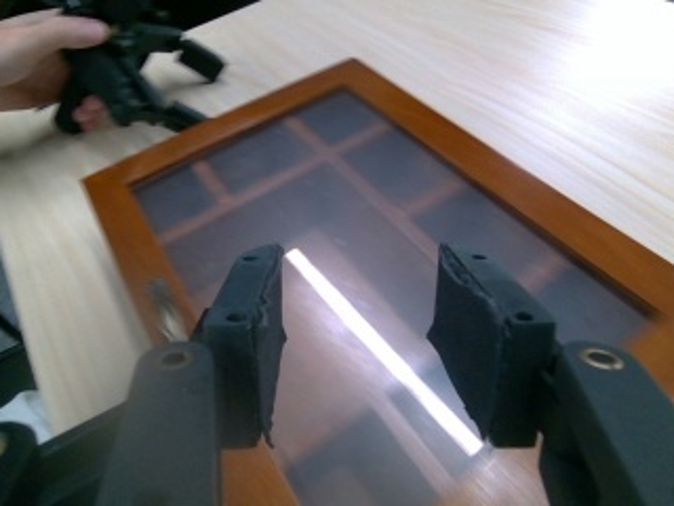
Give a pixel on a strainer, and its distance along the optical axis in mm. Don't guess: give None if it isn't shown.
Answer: None
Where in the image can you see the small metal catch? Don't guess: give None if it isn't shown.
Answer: [161, 302]
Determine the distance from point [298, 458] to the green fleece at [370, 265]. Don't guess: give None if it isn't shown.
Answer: None
